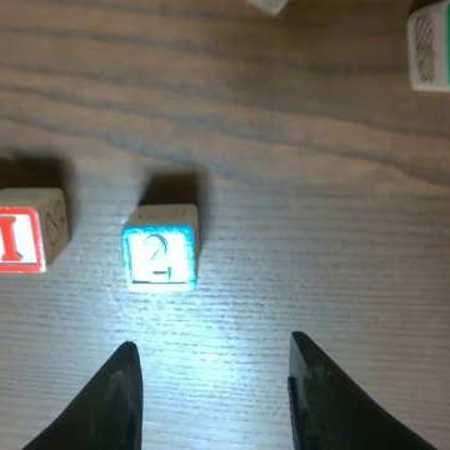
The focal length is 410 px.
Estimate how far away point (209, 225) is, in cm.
19.5
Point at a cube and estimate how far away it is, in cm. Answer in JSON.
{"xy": [20, 220], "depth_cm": 16.6}
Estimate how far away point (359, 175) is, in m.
0.18
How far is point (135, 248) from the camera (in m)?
0.17
